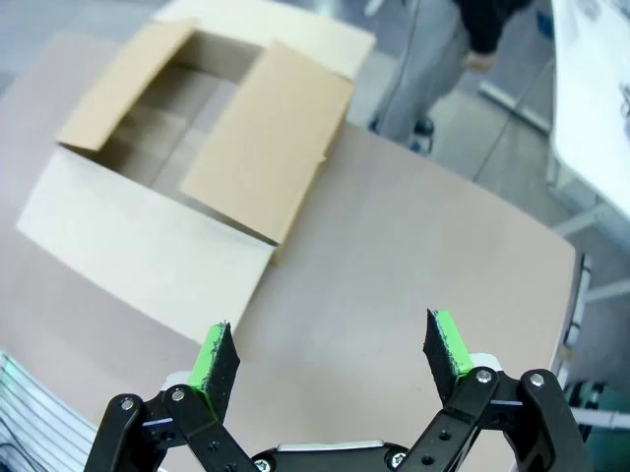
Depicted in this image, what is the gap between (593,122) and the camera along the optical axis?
2.084 ft

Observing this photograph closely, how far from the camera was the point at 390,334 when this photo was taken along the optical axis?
0.470 m

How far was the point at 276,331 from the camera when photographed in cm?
45.8

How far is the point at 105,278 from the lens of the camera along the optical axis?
35.5cm

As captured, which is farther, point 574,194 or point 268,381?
point 574,194

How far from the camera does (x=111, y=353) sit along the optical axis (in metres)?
0.427

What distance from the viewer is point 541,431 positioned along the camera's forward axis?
72 millimetres

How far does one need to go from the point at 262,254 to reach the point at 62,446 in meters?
0.582

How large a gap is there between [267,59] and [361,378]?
0.429 metres

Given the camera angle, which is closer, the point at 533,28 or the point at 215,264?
the point at 215,264

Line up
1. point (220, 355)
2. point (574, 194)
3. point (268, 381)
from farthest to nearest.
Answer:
point (574, 194) > point (268, 381) > point (220, 355)

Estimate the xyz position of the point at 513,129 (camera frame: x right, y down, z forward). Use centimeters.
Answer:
(104.4, -60.8, 161.8)

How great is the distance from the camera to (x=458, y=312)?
19.15 inches

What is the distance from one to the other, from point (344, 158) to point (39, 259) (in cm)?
51.0

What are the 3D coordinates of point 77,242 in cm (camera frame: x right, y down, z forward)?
(-28.5, -0.3, 36.2)

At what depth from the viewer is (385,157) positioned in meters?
0.537

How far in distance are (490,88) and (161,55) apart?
1.811 meters

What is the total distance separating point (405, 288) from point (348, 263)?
8.8 centimetres

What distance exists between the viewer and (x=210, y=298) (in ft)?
1.192

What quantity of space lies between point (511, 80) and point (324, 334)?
197.6 cm

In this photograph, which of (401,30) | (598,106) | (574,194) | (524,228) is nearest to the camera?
(524,228)

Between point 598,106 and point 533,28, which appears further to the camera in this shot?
point 533,28

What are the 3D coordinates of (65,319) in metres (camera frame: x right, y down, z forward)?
(-0.369, 0.110, 0.430)
